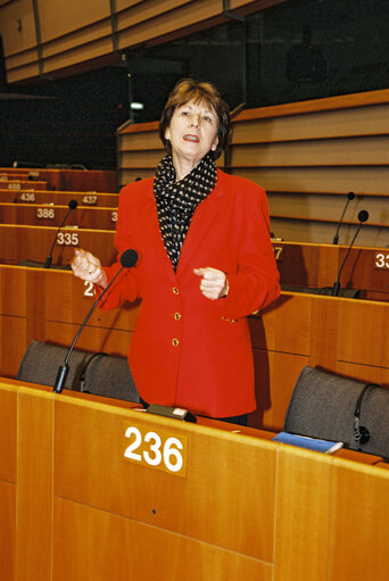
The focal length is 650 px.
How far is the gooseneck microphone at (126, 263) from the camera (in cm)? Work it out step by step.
Edges: (133, 249), (53, 391)
Real span parallel to the image plane: about 35.0 cm
Span in the image = sqrt((133 - 53)^2 + (391 - 249)^2) = 163 px
Depth = focal length * real span / span in the image = 650 * 35.0 / 163 = 139.6 cm
